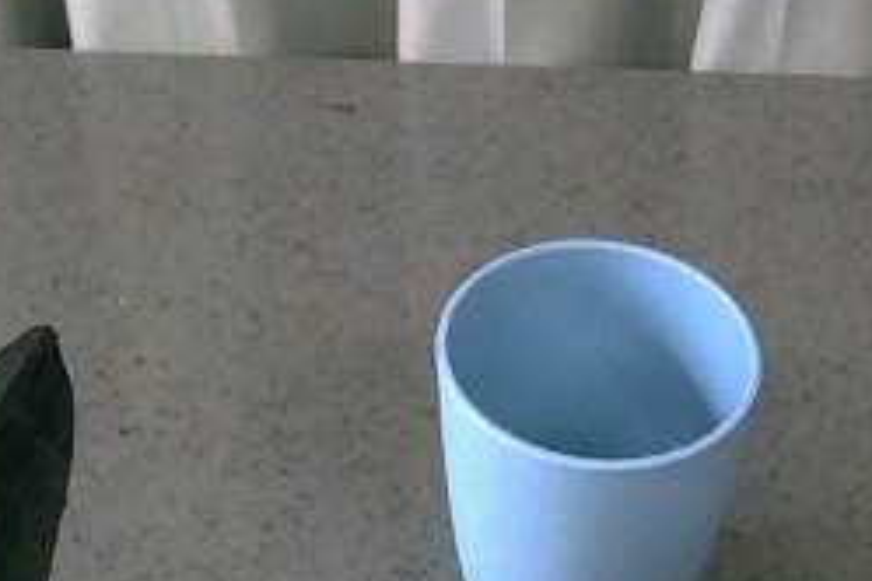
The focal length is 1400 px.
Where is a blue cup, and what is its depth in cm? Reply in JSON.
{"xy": [593, 362], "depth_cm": 39.0}
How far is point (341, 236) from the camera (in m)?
0.548
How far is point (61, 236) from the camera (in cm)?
54.3
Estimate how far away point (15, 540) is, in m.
0.089
